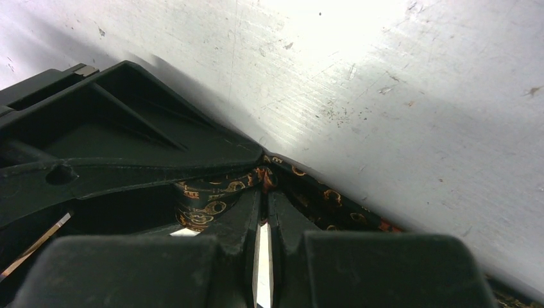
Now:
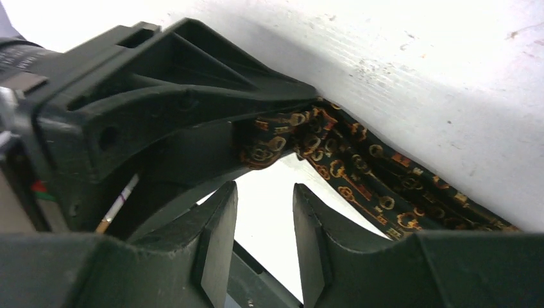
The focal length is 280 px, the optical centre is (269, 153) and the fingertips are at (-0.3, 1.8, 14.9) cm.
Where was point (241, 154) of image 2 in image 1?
[181, 217]
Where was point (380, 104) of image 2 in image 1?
[355, 151]
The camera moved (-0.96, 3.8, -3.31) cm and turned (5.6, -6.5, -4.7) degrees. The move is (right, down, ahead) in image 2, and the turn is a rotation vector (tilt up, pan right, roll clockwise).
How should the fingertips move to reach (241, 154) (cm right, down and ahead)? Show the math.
In image 1: (181, 217)
Lens distortion: small
Without the rotation = (181, 217) rotated by (-5.6, 6.5, 4.7) degrees = (207, 238)
Shift in y = 238 - 154 = 84 px
Pixels from centre = 238 - 153 = 85 px
Depth = (focal length * move down - pixels from centre * move ahead) / shift = (280 * 3.8 - 85 * (-3.31)) / 84 = (1064 - (-281.35)) / 84 = 1345.35 / 84 = 16.0 cm
Right of the camera = (x - centre x) * depth / focal length = (241 - 269) * 16.0 / 280 = -1.6 cm
Down from the camera = (y - centre y) * depth / focal length = (154 - 153) * 16.0 / 280 = 0.1 cm
From the fingertips = (right, down, depth) - fingertips = (-1.6, 0.1, 16.0) - (-0.3, 1.8, 14.9) = (-1.3, -1.7, 1.1) cm
Between the fingers? no
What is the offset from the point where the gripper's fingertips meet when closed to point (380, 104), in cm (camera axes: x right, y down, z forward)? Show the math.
In image 1: (355, 151)
Lens distortion: small
Without the rotation = (355, 151) rotated by (-5.6, 6.5, 4.7) degrees = (390, 188)
Shift in y = 188 - 104 = 84 px
Pixels from centre = 188 - 153 = 35 px
Depth = (focal length * move down - pixels from centre * move ahead) / shift = (280 * 3.8 - 35 * (-3.31)) / 84 = (1064 - (-115.85)) / 84 = 1179.85 / 84 = 14.0 cm
Right of the camera = (x - centre x) * depth / focal length = (380 - 269) * 14.0 / 280 = 5.5 cm
Down from the camera = (y - centre y) * depth / focal length = (104 - 153) * 14.0 / 280 = -2.5 cm
From the fingertips = (right, down, depth) - fingertips = (5.5, -2.5, 14.0) - (-0.3, 1.8, 14.9) = (5.8, -4.3, -0.9) cm
Between the fingers? no
